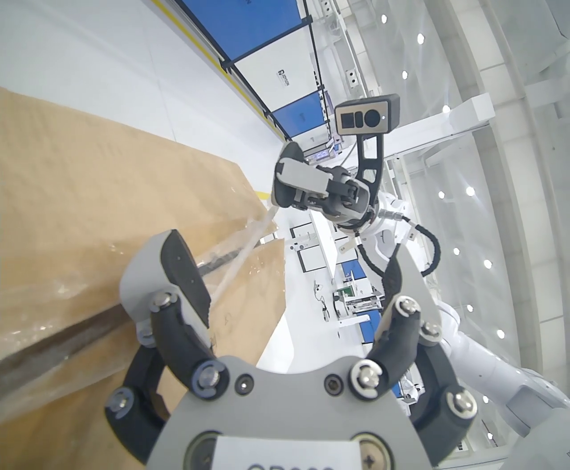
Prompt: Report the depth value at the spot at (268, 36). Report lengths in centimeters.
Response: about 224.3 cm

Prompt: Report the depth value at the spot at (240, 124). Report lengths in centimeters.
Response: about 250.2 cm

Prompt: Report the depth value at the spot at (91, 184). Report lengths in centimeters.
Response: about 11.1 cm

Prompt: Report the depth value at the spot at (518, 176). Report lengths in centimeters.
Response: about 407.6 cm

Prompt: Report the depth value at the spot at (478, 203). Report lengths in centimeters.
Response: about 504.6 cm

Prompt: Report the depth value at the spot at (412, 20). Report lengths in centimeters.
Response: about 463.0 cm

